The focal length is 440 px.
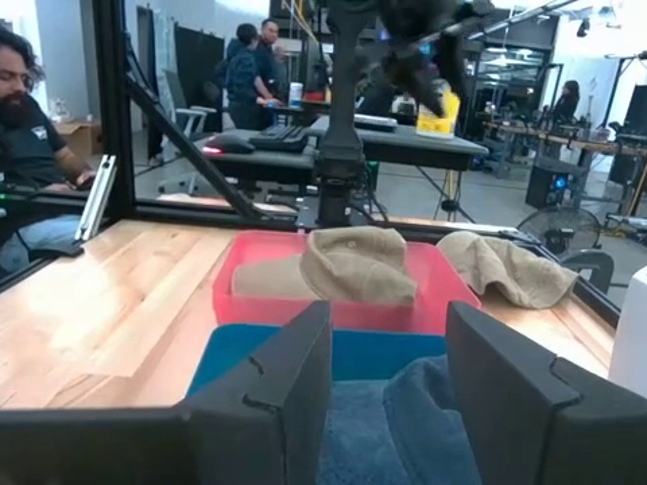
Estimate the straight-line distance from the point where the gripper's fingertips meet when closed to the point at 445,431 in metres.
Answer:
0.161

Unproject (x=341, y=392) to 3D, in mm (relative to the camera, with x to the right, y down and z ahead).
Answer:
(12, 98, 284)

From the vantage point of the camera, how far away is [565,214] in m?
3.059

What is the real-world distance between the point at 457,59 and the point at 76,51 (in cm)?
417.2

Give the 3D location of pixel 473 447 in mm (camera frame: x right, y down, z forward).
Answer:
(31, 42, 86)

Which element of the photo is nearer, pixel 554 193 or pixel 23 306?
pixel 23 306

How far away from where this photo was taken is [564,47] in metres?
4.317

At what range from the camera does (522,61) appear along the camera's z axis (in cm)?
438.1

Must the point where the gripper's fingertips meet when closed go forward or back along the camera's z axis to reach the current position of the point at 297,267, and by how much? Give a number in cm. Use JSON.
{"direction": "forward", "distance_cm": 33.0}

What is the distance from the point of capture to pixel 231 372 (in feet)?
0.226

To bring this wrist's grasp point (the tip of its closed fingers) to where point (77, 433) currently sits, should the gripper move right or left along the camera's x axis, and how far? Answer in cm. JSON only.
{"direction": "left", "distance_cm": 3.7}

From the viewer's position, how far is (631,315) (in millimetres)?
330

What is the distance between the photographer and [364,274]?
414 mm

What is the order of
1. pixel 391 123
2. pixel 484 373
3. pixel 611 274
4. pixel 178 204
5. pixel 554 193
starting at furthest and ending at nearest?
pixel 554 193 → pixel 391 123 → pixel 178 204 → pixel 611 274 → pixel 484 373

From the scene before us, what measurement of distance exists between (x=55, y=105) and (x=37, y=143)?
231.2cm

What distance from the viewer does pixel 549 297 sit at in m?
0.574

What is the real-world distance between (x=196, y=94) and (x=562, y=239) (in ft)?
10.588

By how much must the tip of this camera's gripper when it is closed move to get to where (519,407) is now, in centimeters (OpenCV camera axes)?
(1.4, 0.8, -4.0)

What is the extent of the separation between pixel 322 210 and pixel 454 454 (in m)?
0.564

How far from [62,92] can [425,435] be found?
168.71 inches

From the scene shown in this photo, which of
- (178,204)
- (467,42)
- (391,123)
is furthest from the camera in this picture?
(391,123)

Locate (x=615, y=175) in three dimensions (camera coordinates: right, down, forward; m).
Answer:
(2.522, -0.576, 3.586)

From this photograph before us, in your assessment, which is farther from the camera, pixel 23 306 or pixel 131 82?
pixel 131 82

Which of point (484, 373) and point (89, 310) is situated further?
point (89, 310)

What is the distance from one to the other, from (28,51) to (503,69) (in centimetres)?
423.8

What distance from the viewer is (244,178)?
3.362 feet

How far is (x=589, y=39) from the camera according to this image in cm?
418.9
